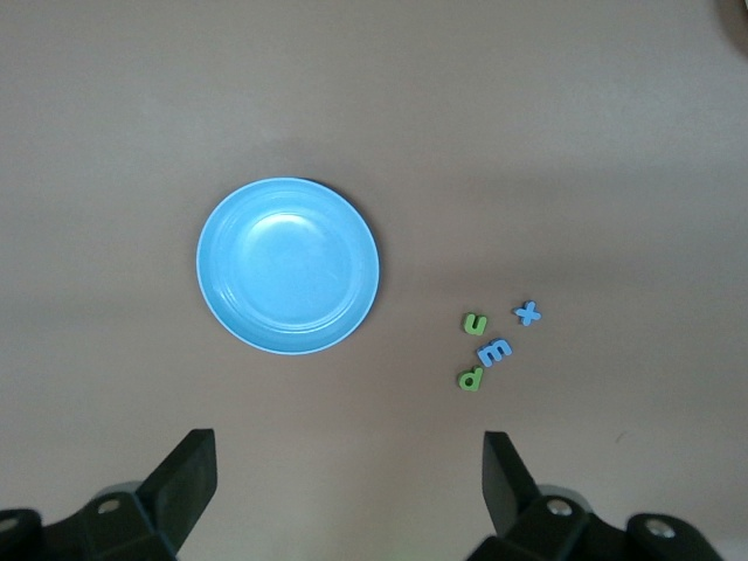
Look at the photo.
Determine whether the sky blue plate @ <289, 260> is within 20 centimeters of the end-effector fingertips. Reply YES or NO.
NO
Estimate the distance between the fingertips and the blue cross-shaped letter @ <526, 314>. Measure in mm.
411 millimeters
